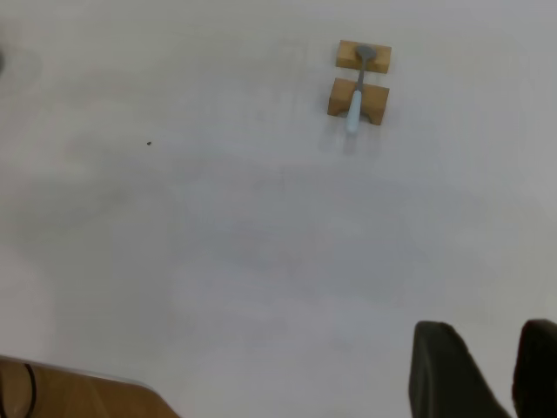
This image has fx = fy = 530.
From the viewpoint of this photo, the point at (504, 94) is 59.4 cm away.
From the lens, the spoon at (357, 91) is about 54.7 cm away.
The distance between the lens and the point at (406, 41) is 63.5 cm.
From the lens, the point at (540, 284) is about 48.2 cm away.
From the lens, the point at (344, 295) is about 47.8 cm away.
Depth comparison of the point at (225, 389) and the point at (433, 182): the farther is the point at (433, 182).
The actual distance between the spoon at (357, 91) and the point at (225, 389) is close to 31.8 cm.
